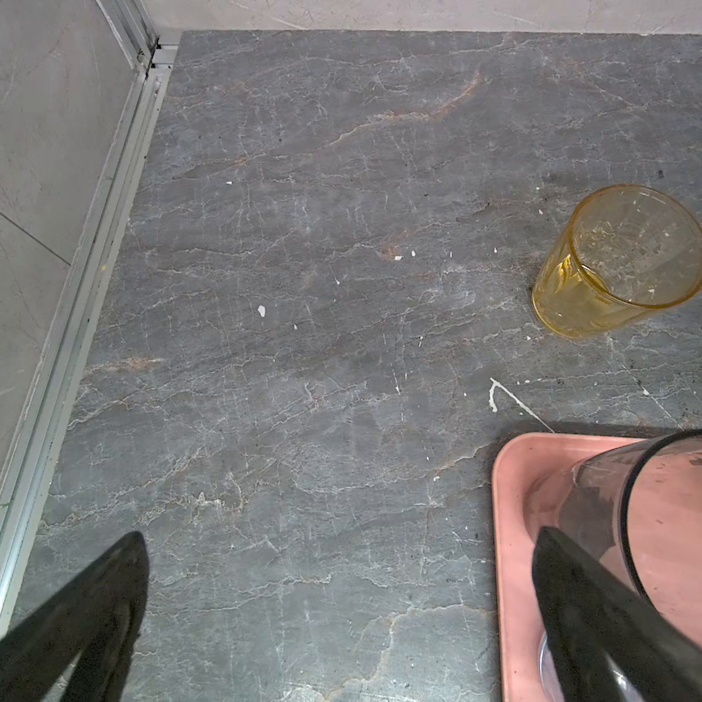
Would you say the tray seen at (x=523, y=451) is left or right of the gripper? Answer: Right.
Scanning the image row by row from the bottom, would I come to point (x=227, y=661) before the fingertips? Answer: Yes.
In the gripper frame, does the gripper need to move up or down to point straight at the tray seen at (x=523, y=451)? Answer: Down.
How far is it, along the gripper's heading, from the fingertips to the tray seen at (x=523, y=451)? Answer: 16 cm.
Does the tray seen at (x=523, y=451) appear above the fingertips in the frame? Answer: Yes.
